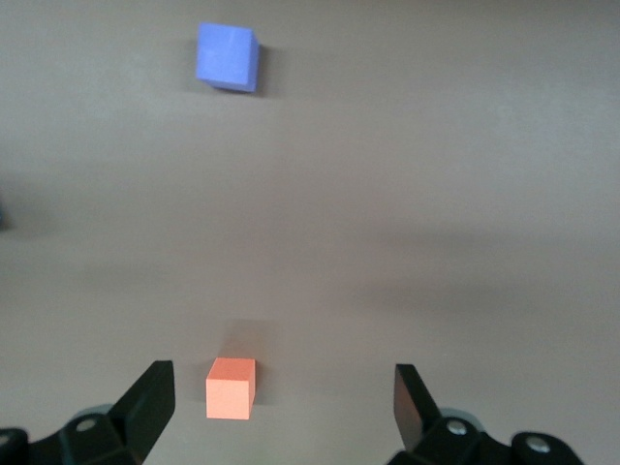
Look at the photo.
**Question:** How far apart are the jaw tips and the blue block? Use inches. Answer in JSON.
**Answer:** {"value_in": 14.8}

